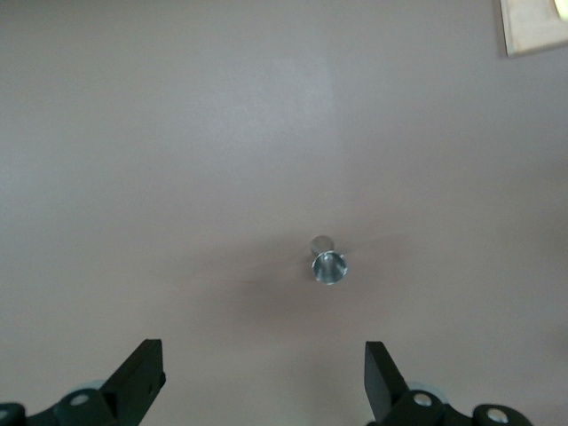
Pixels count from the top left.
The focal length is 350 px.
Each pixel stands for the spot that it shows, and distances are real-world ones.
measured distance pixel 130,94 to pixel 262,359: 50.7 cm
pixel 475,183 observed depth: 57.5 cm
est. distance pixel 551,158 to pixel 358,258: 36.2 cm
farther object (pixel 262,359 | pixel 75,117): pixel 262,359
